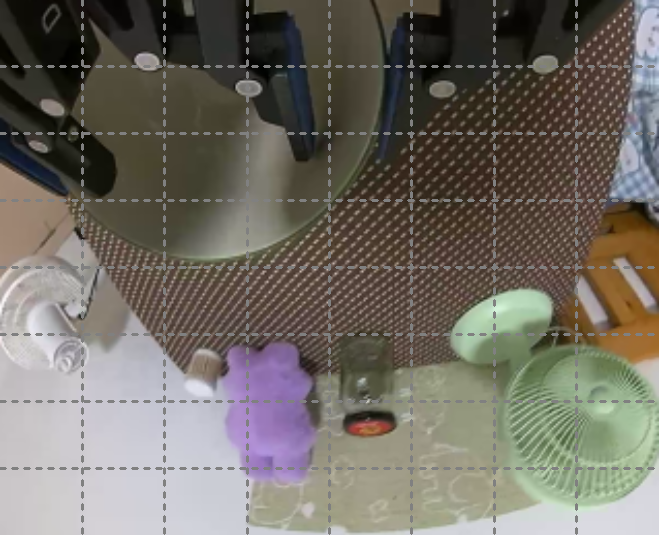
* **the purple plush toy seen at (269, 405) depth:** 45.7 cm.
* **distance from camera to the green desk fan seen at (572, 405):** 25.4 cm.
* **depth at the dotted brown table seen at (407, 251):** 38.6 cm.
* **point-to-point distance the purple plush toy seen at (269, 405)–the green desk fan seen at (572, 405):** 38.8 cm.
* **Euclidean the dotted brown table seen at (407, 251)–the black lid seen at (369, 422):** 22.3 cm.
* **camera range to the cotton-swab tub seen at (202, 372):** 51.3 cm.
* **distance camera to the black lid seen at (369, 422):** 40.0 cm.
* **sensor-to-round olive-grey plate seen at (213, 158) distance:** 12.7 cm.
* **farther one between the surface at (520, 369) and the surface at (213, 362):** The surface at (213, 362).
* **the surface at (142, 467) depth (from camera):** 48.8 cm.
